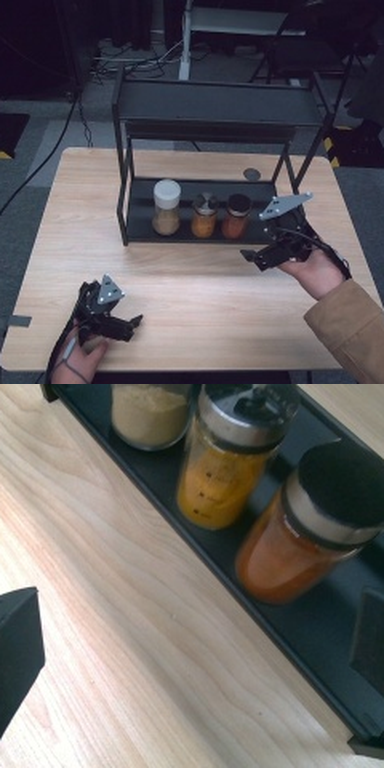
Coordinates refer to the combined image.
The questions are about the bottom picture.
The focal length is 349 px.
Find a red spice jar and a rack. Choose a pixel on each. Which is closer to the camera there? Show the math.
Red spice jar: pixel (306, 536), depth ≈ 19.4 cm
Rack: pixel (338, 648), depth ≈ 27.4 cm
Comparison: 19.4 < 27.4
Closer: red spice jar
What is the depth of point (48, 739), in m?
0.243
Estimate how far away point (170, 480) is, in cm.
31.5
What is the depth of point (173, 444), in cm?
32.2
